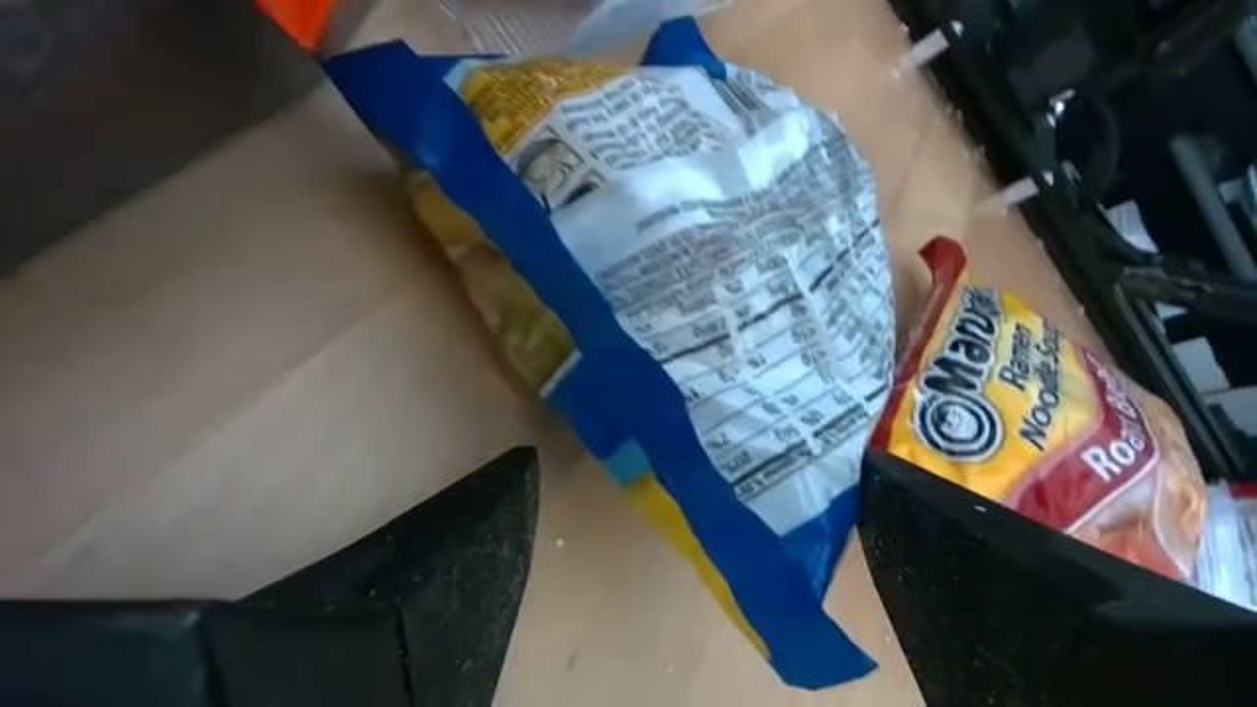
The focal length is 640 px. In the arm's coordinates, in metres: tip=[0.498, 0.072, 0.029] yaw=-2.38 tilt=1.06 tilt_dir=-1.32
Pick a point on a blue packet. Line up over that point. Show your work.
Blue packet: at (666, 313)
Where the gripper would land: (692, 470)
Gap right in the image ≈ -0.019 m
Gap up in the image ≈ 0.017 m
Image right, in the arm's axes = (cos(yaw), sin(yaw)) = (cos(-2.38), sin(-2.38)) = (-0.724, -0.690)
Image up, in the arm's axes = (-sin(yaw), cos(yaw)) = (0.690, -0.724)
Move = gap right × image right + gap up × image up = -0.019 × (-0.724, -0.690) + 0.017 × (0.690, -0.724) = (0.025, 0.001) m
Goal = tip + move = (0.498, 0.072) + (0.025, 0.001) = (0.523, 0.073) m
Length of the move = √(0.025² + 0.001²) = 0.025 m
Already lined up (within 0.02 m)? 0.025 ≥ 0.02, so no
